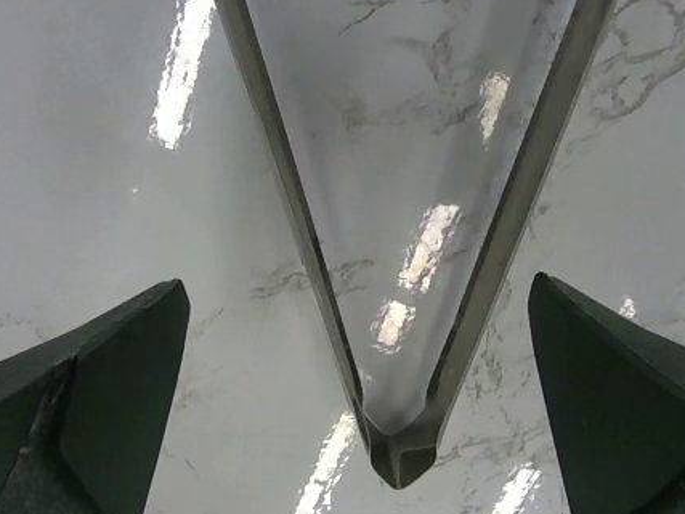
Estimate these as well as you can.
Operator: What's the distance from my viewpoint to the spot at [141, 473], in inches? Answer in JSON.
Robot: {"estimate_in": 5}
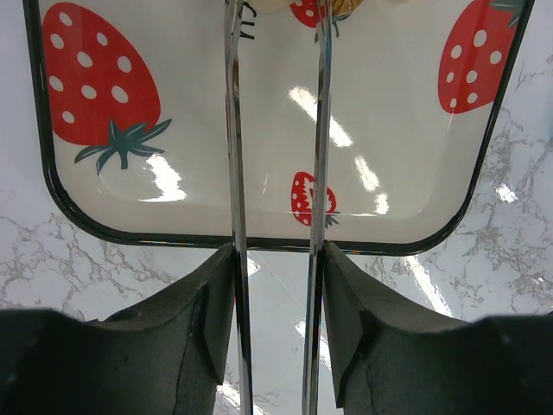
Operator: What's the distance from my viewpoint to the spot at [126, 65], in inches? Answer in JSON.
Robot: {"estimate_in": 7}
